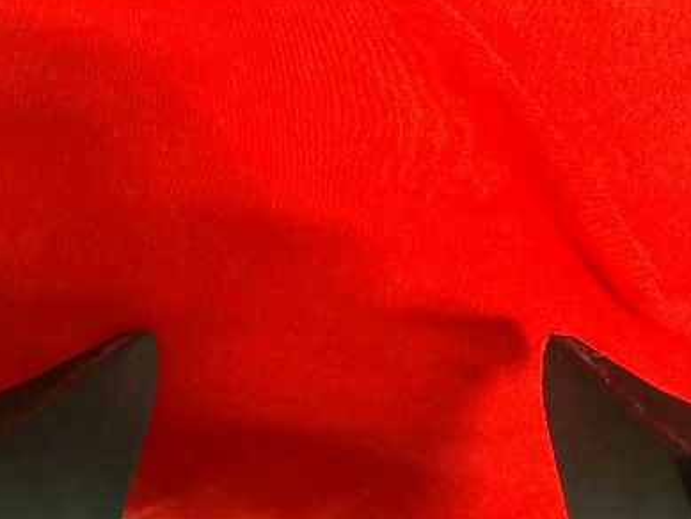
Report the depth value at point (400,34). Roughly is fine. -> 15cm.
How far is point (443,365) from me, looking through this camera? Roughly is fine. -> 17cm.
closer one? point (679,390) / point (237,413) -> Point (237,413).
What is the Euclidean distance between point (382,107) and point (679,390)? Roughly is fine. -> 12cm.
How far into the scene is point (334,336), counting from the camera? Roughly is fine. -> 16cm.
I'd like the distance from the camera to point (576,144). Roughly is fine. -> 17cm.
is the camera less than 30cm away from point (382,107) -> Yep.
